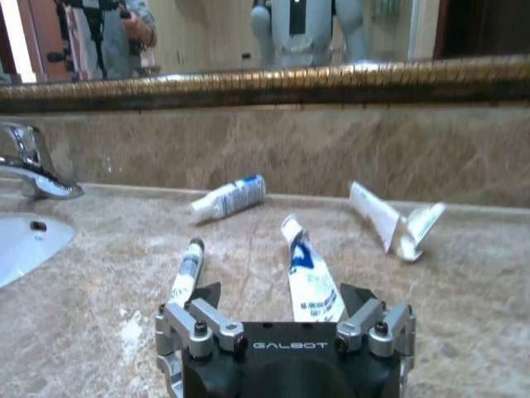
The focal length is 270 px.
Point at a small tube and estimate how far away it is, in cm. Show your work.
Pixel: (185, 283)
Opposite edges: (179, 268), (198, 275)
Span in the image = √((198 − 179)² + (275 − 268)²) = 20 px
True span ≈ 2.1 cm
Depth = focal length × true span / span in the image = 270 × 2.1 / 20 = 28.4 cm
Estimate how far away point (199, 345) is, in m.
0.122
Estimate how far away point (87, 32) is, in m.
1.404
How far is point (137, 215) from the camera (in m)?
0.485
